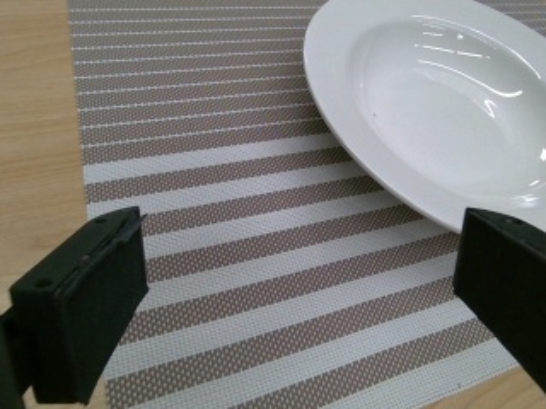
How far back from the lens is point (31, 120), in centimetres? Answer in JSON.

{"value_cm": 18.9}

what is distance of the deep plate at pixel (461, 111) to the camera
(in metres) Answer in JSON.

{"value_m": 0.259}

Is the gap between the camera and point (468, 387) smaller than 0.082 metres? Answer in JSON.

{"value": false}

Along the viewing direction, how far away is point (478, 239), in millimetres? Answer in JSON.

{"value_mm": 87}

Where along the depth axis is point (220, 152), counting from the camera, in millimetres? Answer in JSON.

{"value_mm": 204}

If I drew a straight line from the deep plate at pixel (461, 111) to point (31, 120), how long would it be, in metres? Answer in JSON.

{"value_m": 0.267}

